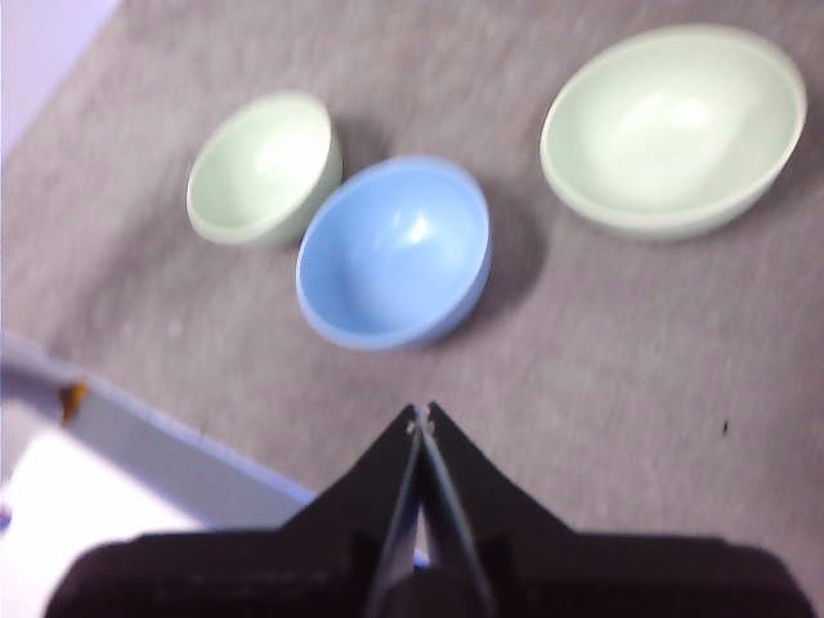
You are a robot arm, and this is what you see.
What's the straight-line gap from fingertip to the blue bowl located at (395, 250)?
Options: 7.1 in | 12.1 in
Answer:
12.1 in
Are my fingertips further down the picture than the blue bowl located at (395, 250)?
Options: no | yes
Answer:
yes
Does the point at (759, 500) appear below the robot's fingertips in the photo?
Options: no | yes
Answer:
yes
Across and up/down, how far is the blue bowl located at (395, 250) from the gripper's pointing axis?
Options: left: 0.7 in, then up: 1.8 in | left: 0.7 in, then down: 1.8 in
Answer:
left: 0.7 in, then down: 1.8 in
